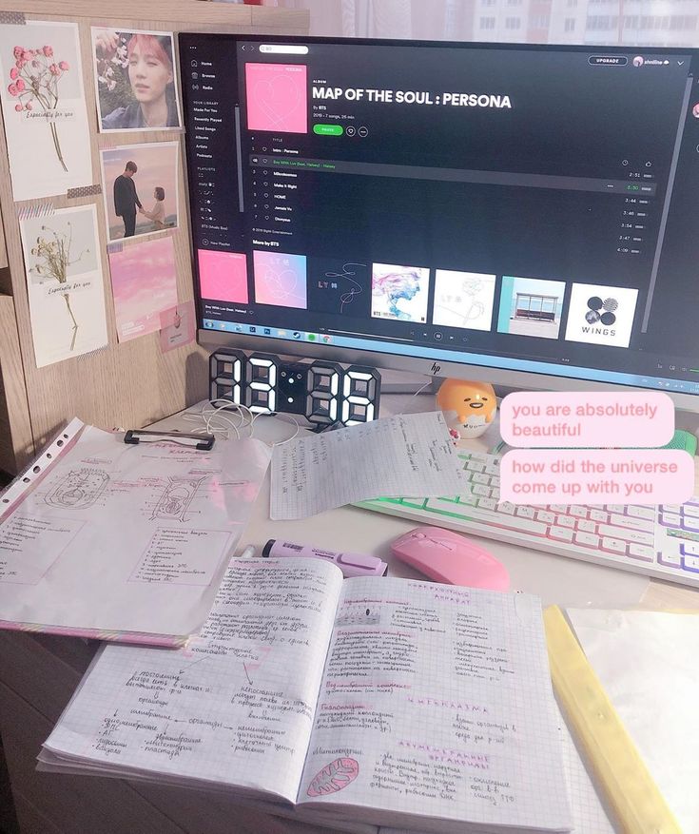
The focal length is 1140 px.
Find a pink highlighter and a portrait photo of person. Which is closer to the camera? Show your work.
Pink highlighter: at (329, 556), depth: about 93.4 cm
Portrait photo of person: at (135, 80), depth: about 107.1 cm
Depths: 93.4 < 107.1
Closer to the camera: pink highlighter
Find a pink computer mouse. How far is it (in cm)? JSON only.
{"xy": [451, 558], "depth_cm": 92.9}
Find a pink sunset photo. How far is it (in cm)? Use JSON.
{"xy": [143, 285], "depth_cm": 113.4}
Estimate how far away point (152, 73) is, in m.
1.08
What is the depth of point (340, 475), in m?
1.05
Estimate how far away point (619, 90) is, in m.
0.98
